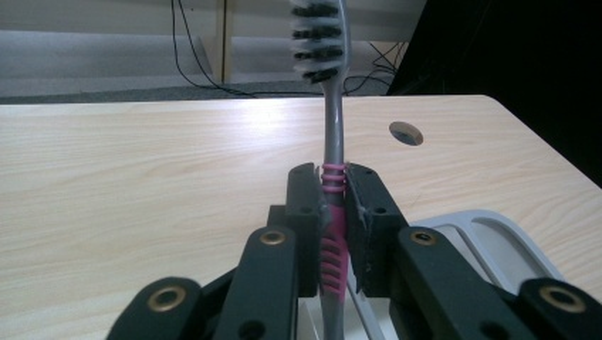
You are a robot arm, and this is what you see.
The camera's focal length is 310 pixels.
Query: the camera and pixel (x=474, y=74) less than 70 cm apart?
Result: nope
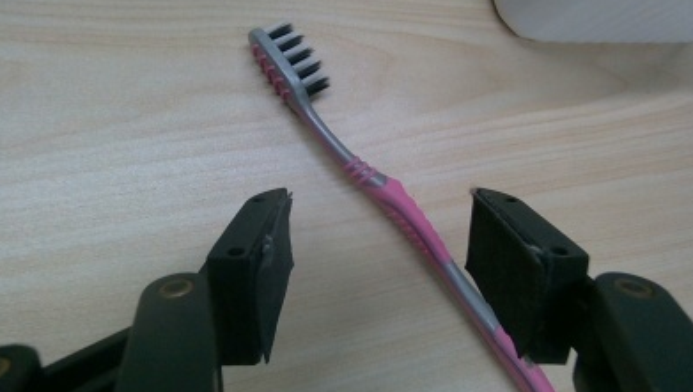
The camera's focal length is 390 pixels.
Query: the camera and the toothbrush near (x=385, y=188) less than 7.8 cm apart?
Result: nope
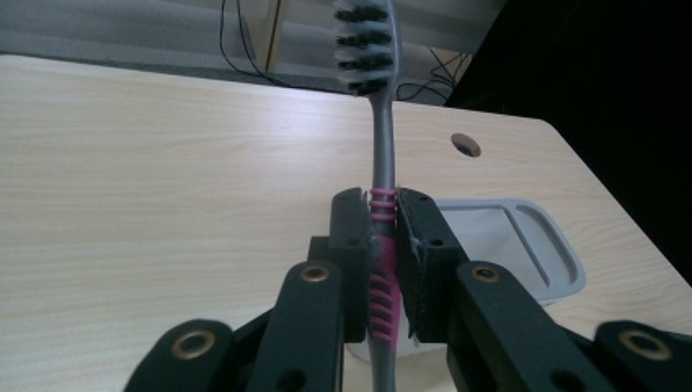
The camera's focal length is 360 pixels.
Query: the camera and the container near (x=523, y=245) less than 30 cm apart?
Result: yep
